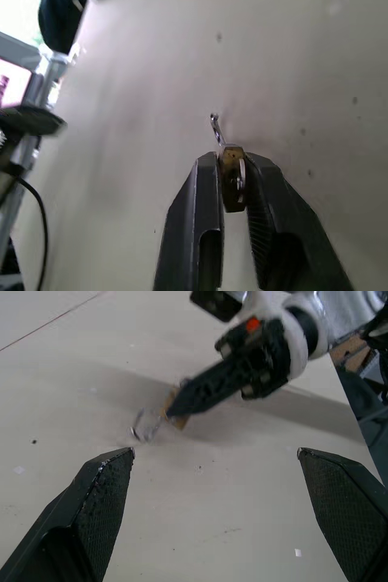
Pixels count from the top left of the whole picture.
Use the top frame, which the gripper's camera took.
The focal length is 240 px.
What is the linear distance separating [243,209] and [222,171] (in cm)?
1.6

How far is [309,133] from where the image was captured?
0.298 feet

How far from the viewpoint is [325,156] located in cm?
8.5

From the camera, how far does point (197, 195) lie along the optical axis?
0.069 metres

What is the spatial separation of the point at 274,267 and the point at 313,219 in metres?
0.017

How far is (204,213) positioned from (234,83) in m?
0.080

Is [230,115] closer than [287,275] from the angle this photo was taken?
No

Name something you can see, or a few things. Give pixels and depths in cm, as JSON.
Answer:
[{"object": "brass padlock", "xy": [231, 182], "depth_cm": 9.1}]

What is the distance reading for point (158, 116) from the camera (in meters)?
0.172

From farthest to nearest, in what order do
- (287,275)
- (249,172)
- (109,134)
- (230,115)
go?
(109,134), (230,115), (249,172), (287,275)

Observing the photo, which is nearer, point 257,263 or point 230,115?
point 257,263

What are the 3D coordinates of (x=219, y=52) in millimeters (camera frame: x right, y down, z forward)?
(17, -55, 139)

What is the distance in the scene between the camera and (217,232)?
0.061 metres

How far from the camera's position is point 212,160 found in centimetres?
8.7

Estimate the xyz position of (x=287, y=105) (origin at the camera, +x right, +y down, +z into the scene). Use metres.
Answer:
(0.041, -0.017, 0.100)

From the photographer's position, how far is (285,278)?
64 millimetres

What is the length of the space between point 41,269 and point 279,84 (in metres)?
0.289

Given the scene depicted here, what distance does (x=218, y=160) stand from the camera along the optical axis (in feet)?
0.320
